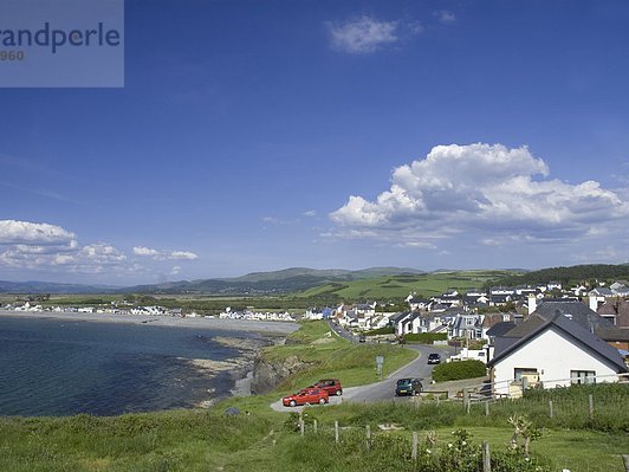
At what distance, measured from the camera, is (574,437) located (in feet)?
63.1

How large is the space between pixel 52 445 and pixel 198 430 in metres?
6.21

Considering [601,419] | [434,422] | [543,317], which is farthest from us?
[543,317]

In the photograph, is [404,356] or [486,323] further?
[486,323]

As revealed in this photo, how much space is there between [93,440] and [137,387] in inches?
1764

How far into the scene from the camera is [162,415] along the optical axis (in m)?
28.0

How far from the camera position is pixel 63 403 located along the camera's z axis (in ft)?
173

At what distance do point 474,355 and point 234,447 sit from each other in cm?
4019

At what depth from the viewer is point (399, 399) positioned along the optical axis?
3758 cm

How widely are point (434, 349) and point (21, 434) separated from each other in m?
61.0

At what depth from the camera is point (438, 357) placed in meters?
59.4

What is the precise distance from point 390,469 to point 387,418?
12.5 m

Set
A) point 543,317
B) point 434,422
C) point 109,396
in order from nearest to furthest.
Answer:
point 434,422 < point 543,317 < point 109,396

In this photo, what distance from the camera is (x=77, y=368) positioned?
7763cm

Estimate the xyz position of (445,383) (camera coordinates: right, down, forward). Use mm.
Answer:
(10711, 12150, 43643)

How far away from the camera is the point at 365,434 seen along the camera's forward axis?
704 inches

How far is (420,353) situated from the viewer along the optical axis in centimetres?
6945

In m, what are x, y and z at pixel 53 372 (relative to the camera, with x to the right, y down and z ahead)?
(-36.31, 18.97, 72.60)

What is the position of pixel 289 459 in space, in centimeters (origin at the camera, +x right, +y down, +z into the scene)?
(-85, 743, 1751)

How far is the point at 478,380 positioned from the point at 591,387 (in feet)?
61.3

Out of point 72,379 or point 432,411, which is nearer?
point 432,411

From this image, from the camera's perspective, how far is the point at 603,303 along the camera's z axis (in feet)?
226

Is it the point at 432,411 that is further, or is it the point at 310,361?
the point at 310,361
